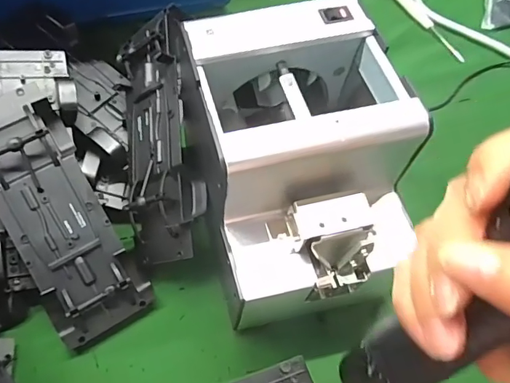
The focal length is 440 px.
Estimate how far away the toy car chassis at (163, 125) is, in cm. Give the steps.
Opposite edges: (141, 26), (176, 262)
Physical span ≈ 18.4 cm
Apparent span = √((176 - 141)² + (262 - 26)²) = 239 px
Distance from the camera = focal length × physical span / apparent span = 440 × 18.4 / 239 = 33.9 cm
